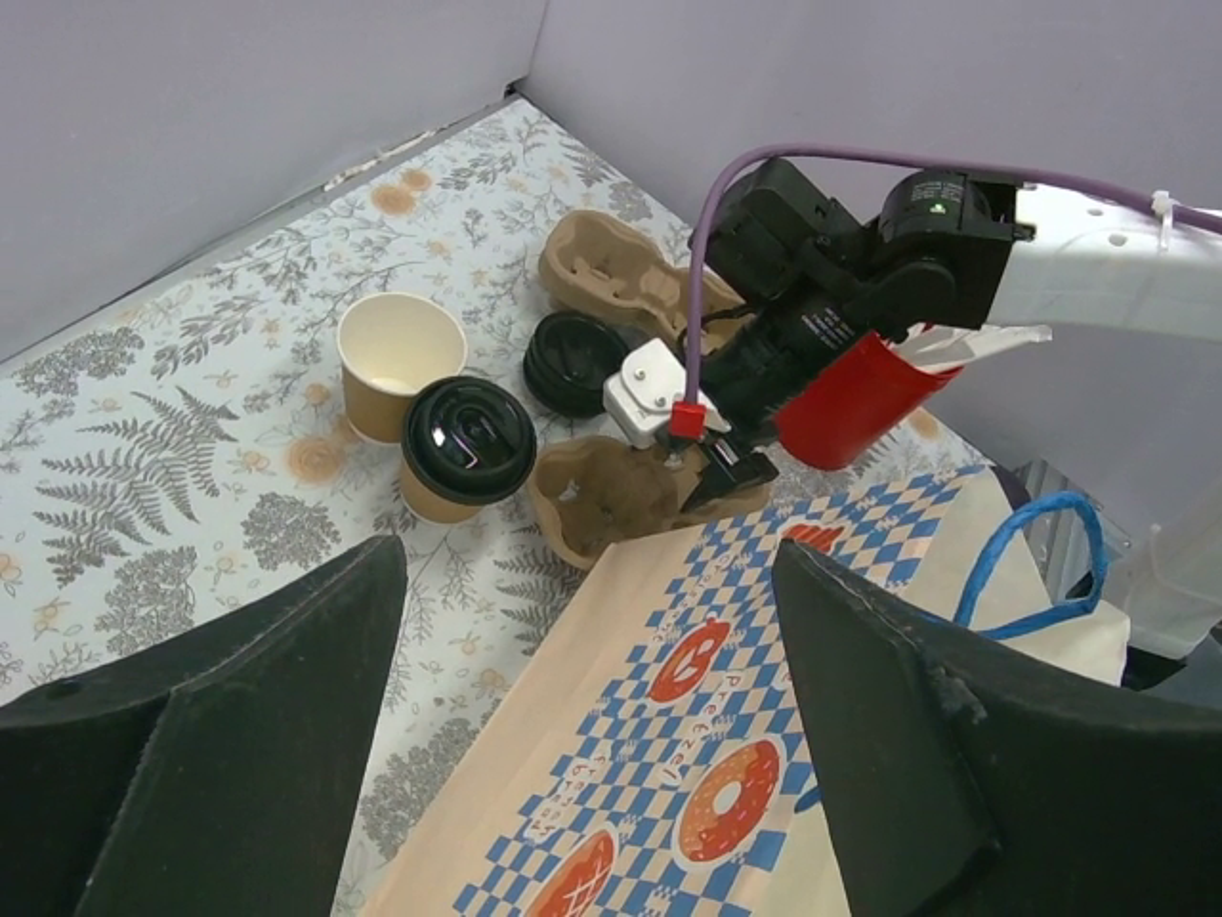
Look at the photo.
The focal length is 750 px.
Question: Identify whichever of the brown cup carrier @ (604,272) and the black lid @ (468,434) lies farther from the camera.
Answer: Probably the brown cup carrier.

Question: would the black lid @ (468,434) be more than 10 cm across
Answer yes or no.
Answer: No

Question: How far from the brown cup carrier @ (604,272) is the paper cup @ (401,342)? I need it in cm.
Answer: Somewhere around 25.5 cm.

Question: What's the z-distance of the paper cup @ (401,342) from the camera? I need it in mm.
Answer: Roughly 529 mm.

